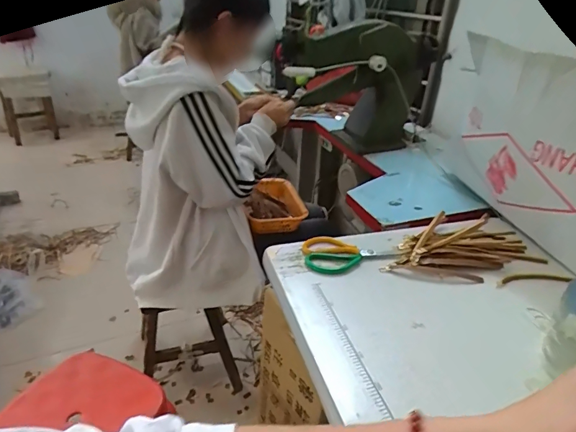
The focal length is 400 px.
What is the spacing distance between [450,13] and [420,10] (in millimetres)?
203

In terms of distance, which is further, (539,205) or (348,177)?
(348,177)

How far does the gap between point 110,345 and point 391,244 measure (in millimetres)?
1143

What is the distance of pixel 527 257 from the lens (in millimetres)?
742

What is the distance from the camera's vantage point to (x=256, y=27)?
1052mm

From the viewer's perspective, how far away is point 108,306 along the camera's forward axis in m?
1.666

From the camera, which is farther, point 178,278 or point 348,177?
point 348,177

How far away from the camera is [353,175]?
52.48 inches

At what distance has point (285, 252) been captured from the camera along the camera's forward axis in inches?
28.80

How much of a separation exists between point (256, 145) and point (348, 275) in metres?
0.521

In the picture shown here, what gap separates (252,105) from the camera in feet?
3.839

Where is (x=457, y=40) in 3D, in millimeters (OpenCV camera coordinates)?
(562, -580, 1322)

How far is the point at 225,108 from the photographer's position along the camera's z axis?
0.867 m

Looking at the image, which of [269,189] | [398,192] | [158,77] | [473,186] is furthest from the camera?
[269,189]

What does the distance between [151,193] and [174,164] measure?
163 mm

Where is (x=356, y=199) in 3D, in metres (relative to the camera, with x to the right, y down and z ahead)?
(0.167, -0.040, 0.976)

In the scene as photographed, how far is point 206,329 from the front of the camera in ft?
5.307

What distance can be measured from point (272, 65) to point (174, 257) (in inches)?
39.25

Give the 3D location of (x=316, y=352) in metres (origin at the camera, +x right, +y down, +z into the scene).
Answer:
(0.038, 0.181, 0.528)

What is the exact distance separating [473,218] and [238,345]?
0.987 metres

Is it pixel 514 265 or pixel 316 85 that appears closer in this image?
pixel 514 265

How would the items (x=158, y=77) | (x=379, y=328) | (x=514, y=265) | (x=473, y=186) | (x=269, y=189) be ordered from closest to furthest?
(x=379, y=328), (x=514, y=265), (x=158, y=77), (x=473, y=186), (x=269, y=189)

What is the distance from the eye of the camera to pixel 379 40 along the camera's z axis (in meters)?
1.067
